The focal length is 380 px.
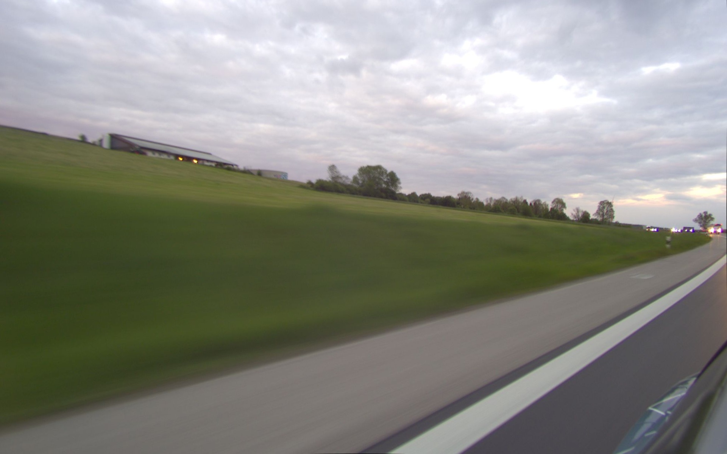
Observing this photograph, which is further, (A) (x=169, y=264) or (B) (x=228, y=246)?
(B) (x=228, y=246)

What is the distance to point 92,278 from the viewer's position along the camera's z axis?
238 inches

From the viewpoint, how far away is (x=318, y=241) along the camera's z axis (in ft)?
31.6

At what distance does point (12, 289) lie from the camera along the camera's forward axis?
526cm

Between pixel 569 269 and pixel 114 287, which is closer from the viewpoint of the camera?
pixel 114 287

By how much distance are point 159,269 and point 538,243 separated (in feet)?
49.9

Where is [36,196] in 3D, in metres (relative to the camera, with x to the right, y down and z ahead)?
(-6.85, -0.54, 7.98)

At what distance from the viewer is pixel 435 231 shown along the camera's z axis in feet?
45.7

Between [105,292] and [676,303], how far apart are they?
1010 centimetres

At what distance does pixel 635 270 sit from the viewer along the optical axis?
12.6 meters

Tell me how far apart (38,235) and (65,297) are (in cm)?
212

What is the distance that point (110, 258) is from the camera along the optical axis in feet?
21.3

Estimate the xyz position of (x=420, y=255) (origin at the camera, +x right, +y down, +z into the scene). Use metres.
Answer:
(1.80, 0.91, 10.92)

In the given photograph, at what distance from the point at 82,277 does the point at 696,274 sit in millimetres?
16156

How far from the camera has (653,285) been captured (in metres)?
9.48

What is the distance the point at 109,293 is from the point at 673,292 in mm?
11045

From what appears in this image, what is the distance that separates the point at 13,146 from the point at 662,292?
10256 cm

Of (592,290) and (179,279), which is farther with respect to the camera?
(592,290)

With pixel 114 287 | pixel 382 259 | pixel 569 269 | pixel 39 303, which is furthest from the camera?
pixel 569 269

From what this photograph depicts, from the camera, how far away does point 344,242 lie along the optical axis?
9.96m

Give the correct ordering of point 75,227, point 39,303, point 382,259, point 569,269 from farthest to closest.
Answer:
point 569,269, point 382,259, point 75,227, point 39,303

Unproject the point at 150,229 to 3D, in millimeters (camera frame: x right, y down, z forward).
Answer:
(-4449, 131, 8027)

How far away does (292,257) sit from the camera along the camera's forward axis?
29.9 ft
